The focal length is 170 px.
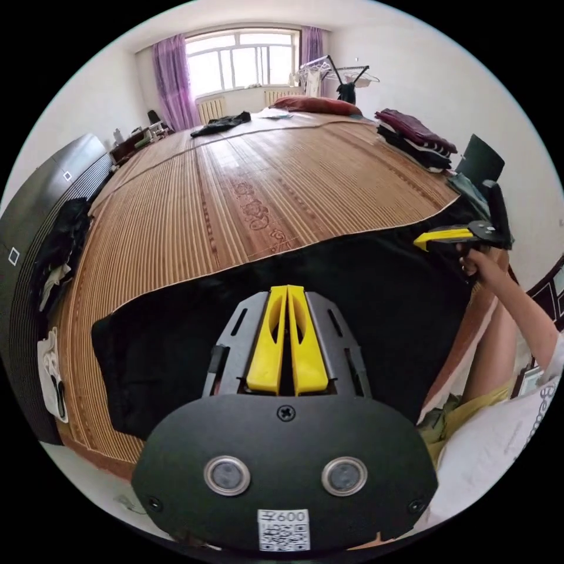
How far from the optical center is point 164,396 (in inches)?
8.60

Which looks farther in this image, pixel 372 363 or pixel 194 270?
pixel 194 270

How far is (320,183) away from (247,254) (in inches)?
16.42

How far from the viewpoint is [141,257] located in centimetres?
42.2

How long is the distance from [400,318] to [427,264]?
22.1cm

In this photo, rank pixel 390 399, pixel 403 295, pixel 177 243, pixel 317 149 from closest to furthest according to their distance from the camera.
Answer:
pixel 390 399
pixel 403 295
pixel 177 243
pixel 317 149

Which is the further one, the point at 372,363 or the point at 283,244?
the point at 283,244

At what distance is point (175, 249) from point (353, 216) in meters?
0.560

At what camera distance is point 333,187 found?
546mm

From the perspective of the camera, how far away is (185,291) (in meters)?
0.328

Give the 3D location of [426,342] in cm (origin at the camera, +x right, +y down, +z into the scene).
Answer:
(33.4, 13.1, 29.0)

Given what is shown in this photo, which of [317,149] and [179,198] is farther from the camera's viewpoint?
[317,149]

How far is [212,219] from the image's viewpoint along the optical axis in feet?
1.569

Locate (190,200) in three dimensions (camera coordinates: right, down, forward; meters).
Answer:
(-0.372, -0.341, 0.536)

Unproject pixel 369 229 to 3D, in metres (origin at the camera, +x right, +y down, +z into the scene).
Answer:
(0.258, -0.175, 0.450)

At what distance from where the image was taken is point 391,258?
1.260ft

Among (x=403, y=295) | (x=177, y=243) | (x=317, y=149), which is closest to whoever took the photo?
(x=403, y=295)

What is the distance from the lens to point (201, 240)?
441 mm

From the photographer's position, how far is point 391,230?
0.433 meters

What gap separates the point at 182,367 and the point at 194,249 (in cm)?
31.5

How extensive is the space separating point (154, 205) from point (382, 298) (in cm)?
91.0

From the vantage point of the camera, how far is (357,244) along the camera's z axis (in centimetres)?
39.1

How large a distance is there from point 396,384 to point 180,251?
64.4 centimetres
